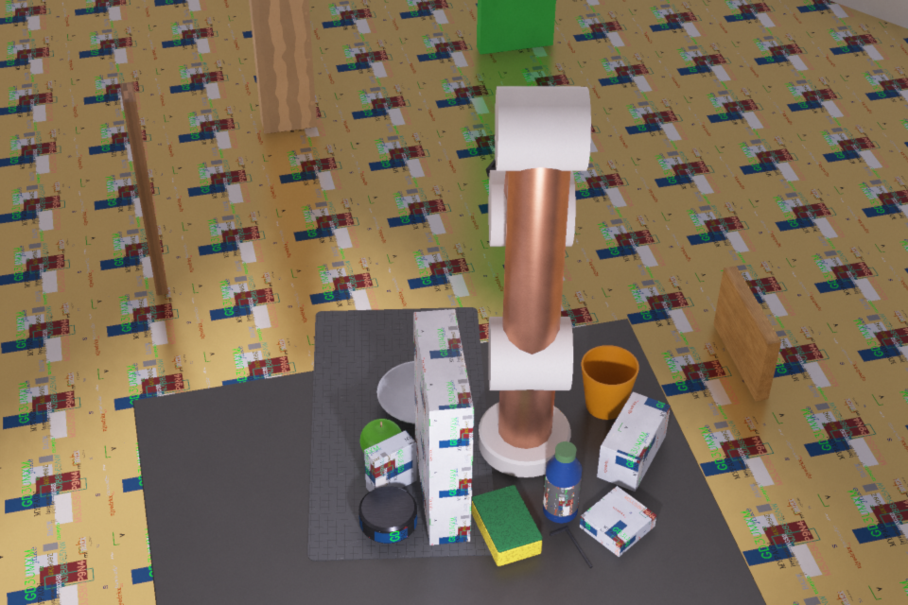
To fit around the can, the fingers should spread 8 centimetres.
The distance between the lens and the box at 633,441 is 215 centimetres.
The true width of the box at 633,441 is 8 centimetres.
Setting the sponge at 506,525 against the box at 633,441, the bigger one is the box.
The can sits 209 centimetres from the camera.
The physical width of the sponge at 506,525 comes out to 7 centimetres.
